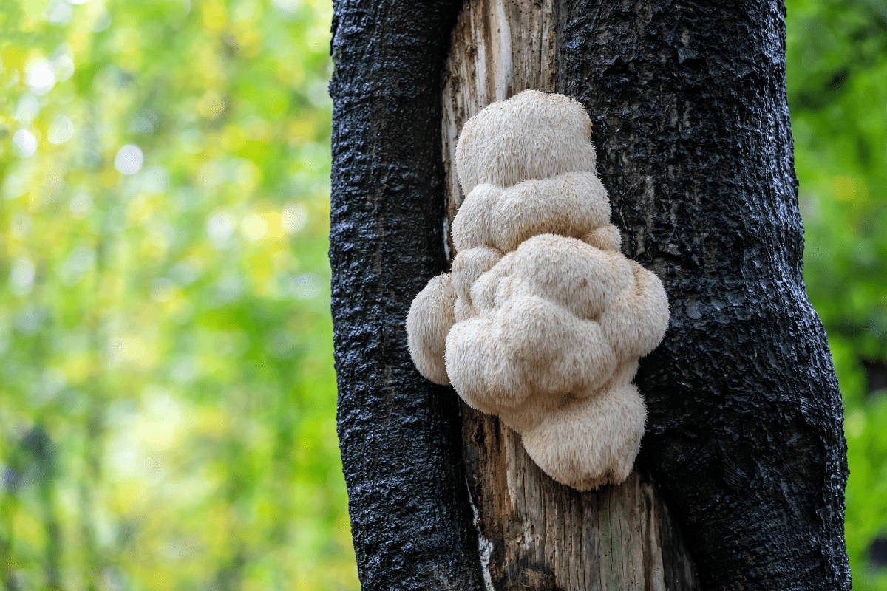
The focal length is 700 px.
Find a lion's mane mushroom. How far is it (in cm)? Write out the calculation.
Position in the image: (542, 296)
Endpoints: (506, 101), (577, 487)
Size in the image = √((577 - 506)² + (487 - 101)²) = 392 px
Real size ≈ 35.0 cm
Depth = focal length · real size / size in the image = 700 · 35.0 / 392 = 62.5 cm
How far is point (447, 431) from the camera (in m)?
0.731
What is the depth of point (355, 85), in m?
0.784
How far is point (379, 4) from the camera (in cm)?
78.2
